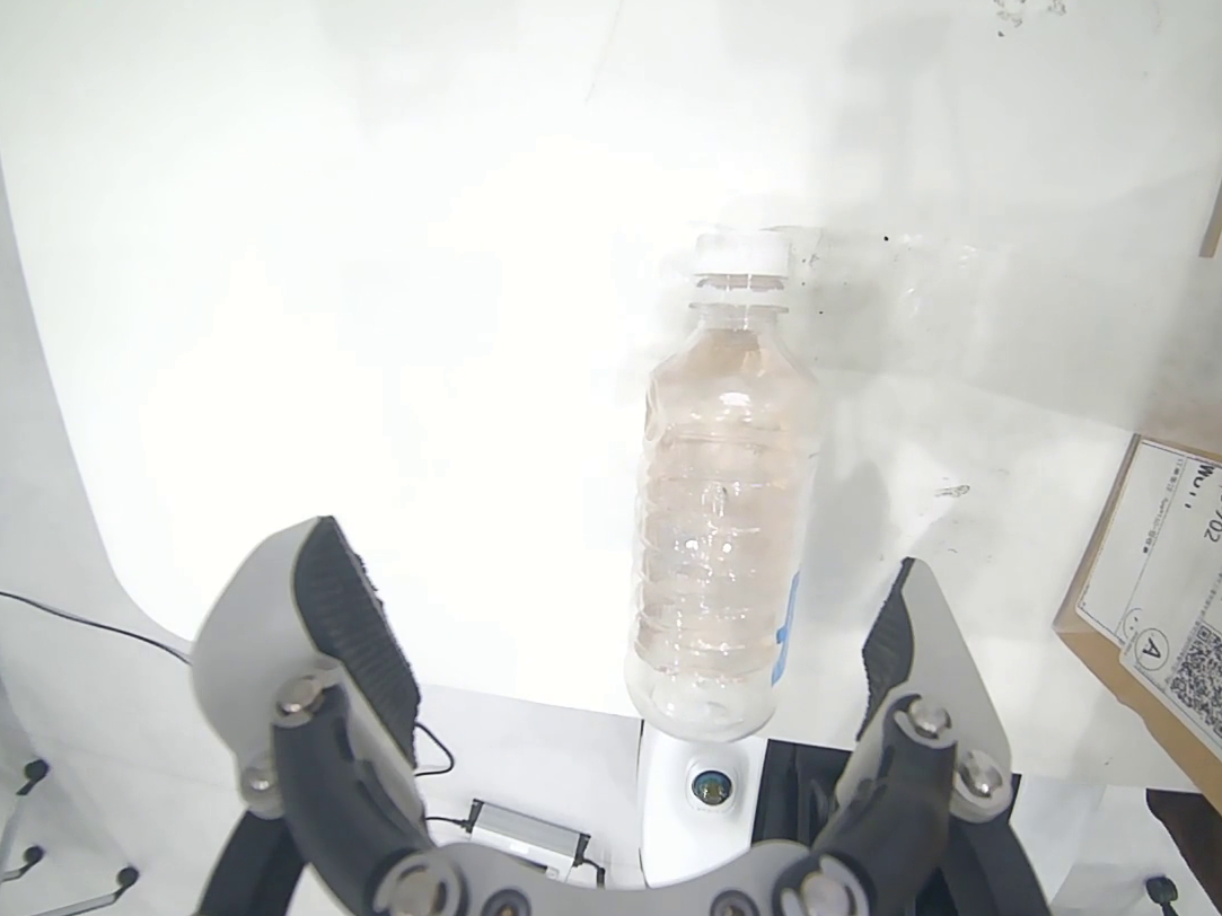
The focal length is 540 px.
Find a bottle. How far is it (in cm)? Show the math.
Location: (731, 413)
Opposite edges: (704, 740), (751, 233)
Size in the image = sqrt((751 - 704)^2 + (740 - 233)^2) = 509 px
Physical size ≈ 17.6 cm
Distance = focal length * physical size / size in the image = 540 * 17.6 / 509 = 18.7 cm
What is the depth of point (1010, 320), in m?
0.190
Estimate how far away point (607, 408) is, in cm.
22.4
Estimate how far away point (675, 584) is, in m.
0.192
